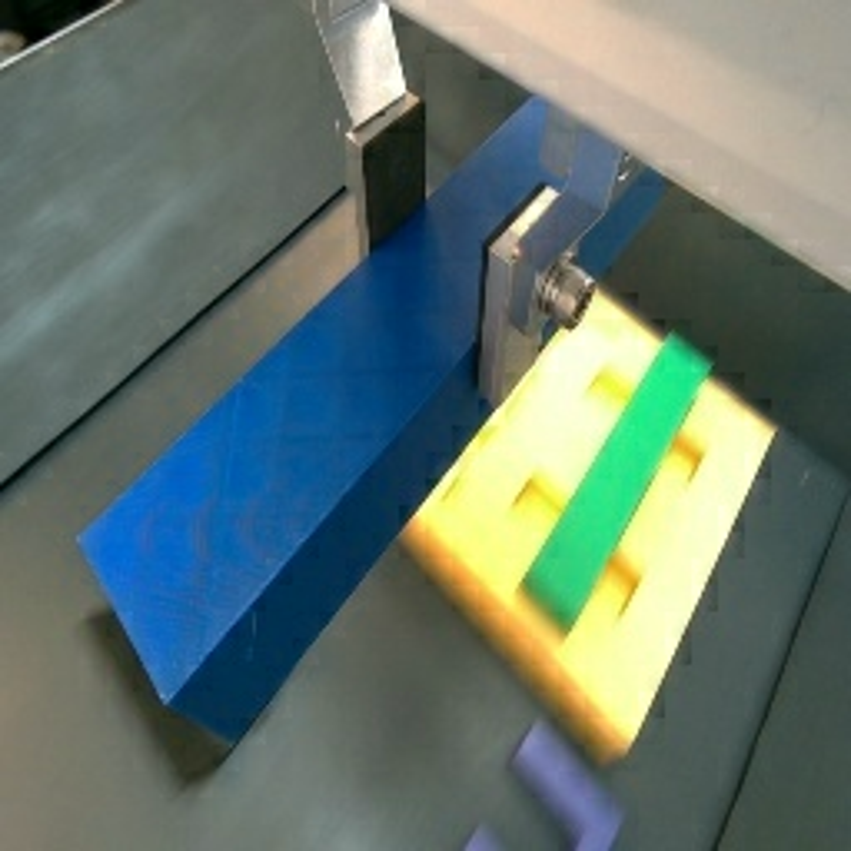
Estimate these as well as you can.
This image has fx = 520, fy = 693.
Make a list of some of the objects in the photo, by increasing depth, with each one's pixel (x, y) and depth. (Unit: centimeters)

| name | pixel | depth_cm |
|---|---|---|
| purple plastic piece | [546, 762] | 33.6 |
| green strip | [573, 560] | 33.9 |
| yellow board | [480, 530] | 37.6 |

